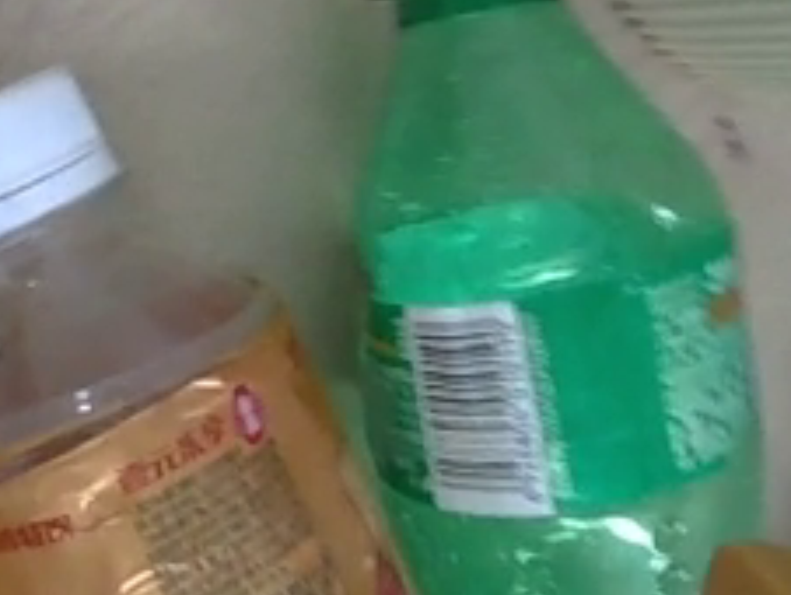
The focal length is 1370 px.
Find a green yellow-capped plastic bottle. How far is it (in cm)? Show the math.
Position in the image: (547, 439)
Endpoints: (361, 404), (751, 361)
Apparent size = sqrt((751 - 361)^2 + (404 - 361)^2) = 392 px
Actual size ≈ 5.7 cm
Depth = focal length * actual size / apparent size = 1370 * 5.7 / 392 = 19.9 cm
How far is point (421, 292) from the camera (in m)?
0.19
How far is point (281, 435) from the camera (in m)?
0.17
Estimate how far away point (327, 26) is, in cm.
23.7
